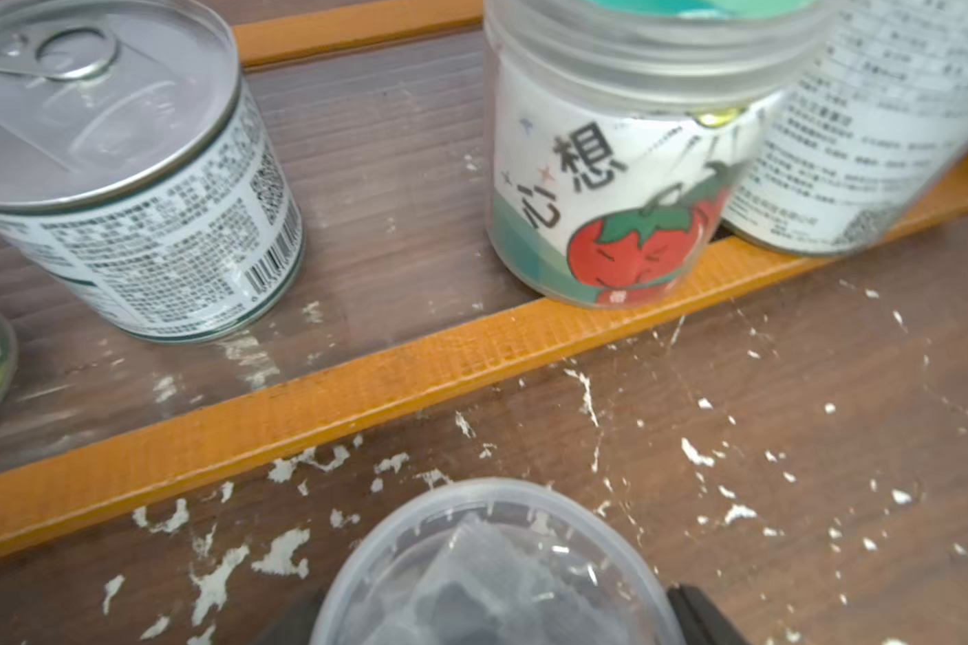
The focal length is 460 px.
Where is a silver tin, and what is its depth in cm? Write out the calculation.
Pixel: (72, 109)
Edges: (33, 260), (219, 16)
Size in pixels = sqrt((219 - 33)^2 + (260 - 16)^2) = 307 px
Physical size: about 7.6 cm
Distance from the camera = focal length * physical size / size in pixels = 460 * 7.6 / 307 = 11.4 cm
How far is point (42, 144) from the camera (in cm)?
10.7
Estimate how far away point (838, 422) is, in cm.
17.5
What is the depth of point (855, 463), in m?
0.168
